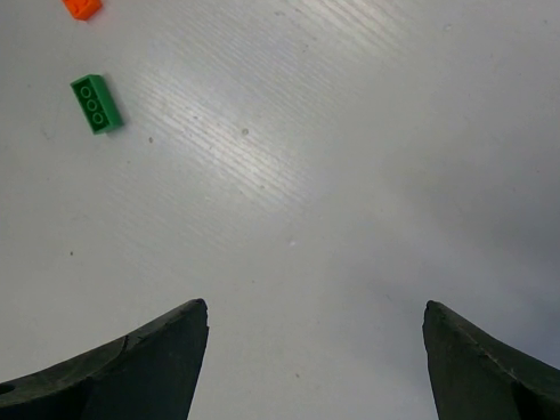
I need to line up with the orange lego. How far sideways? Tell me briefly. Roughly 138 mm to the left for the orange lego.
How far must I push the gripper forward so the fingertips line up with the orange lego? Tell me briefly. Approx. 188 mm.
